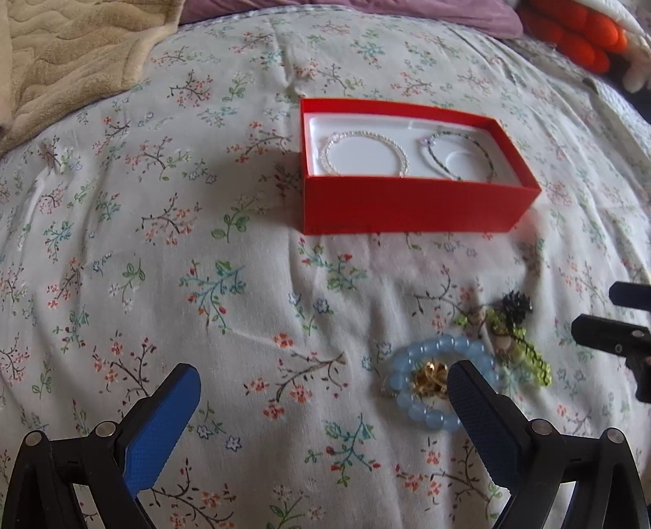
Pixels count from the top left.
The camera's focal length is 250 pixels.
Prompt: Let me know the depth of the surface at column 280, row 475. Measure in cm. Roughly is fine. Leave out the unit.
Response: 14

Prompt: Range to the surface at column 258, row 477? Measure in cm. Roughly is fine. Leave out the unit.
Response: 13

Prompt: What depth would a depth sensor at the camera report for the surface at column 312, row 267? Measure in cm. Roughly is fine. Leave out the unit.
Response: 20

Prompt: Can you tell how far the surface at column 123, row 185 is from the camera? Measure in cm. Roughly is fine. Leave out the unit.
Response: 23

